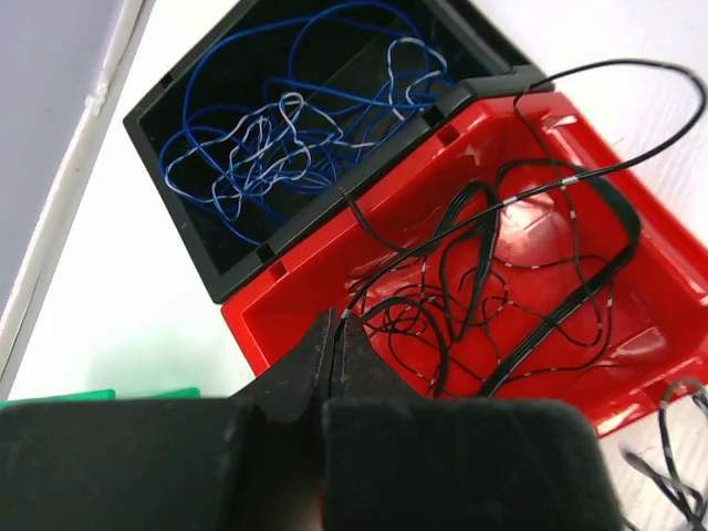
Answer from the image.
Along the viewing direction, how far away is the spot at pixel (163, 190), in cm?
21.3
Where along the depth axis is the spot at pixel (555, 230), counting from the camera, in cm?
21.5
which one is more distant the spot at pixel (534, 166) or the spot at pixel (575, 433)
spot at pixel (534, 166)
Am I right that the spot at pixel (241, 314) is closer to the camera than the spot at pixel (116, 351), or not? True or false?
True.
Can you tell how far the spot at pixel (343, 267) is from the camera, in cm?
20.0
What is the direct line distance between the spot at pixel (116, 351) and the spot at pixel (163, 190), in cm?
16.5
How far apart, point to point, are the spot at pixel (575, 433) and the spot at pixel (534, 166), in cm?
18.8
